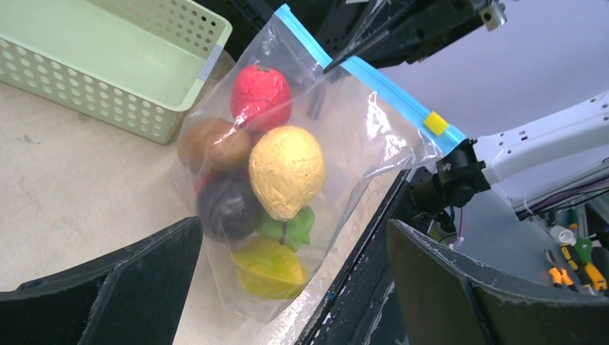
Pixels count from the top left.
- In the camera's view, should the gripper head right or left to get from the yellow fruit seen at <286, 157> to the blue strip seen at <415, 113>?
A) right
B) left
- A
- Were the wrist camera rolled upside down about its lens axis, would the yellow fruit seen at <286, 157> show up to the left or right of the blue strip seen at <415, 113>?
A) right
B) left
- A
